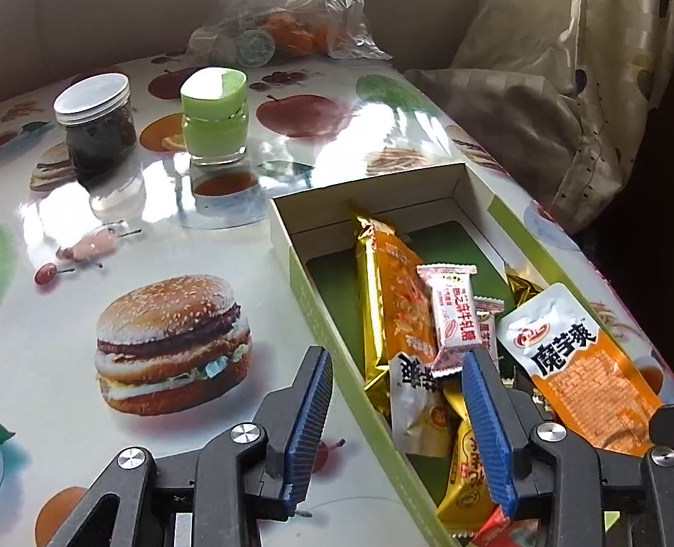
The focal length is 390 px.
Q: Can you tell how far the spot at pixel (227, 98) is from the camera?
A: Around 25.5 cm.
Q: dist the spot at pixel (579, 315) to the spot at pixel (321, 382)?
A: Around 16.7 cm.
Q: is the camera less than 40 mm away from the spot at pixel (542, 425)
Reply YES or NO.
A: NO.
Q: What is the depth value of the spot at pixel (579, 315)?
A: Around 19.5 cm.
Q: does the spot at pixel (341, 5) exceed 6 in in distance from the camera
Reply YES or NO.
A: YES.
